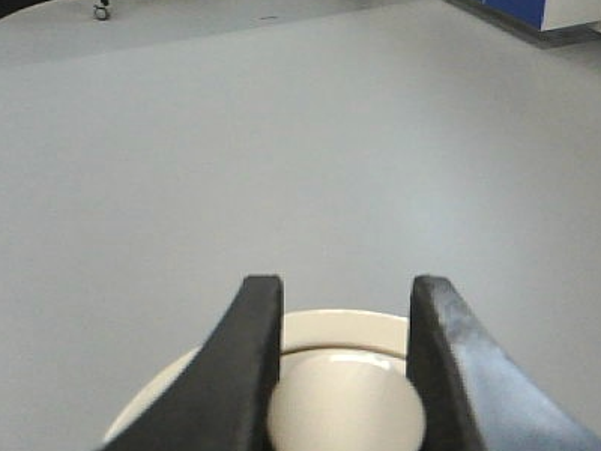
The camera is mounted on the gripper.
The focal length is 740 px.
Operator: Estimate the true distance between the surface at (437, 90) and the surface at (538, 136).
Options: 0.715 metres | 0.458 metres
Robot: 0.458 metres
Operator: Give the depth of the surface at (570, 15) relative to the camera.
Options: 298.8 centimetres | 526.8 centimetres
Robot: 298.8 centimetres
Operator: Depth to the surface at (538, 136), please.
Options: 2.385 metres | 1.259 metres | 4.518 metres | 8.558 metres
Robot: 2.385 metres
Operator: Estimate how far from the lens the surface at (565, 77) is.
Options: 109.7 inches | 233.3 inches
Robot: 109.7 inches
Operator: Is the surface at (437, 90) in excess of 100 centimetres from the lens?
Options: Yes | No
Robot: Yes
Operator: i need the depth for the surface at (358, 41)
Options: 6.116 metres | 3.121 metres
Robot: 3.121 metres
